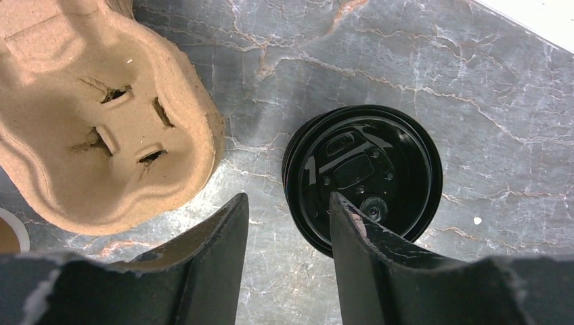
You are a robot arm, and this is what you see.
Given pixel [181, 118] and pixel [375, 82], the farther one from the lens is pixel [375, 82].
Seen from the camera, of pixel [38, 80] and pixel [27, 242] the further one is pixel [27, 242].
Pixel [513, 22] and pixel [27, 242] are 0.428 m apart.
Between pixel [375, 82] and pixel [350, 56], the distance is 0.028 m.
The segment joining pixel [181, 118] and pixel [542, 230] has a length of 0.314 m.
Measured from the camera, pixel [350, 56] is 0.223 m away.
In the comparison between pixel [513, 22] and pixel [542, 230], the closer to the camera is pixel [513, 22].
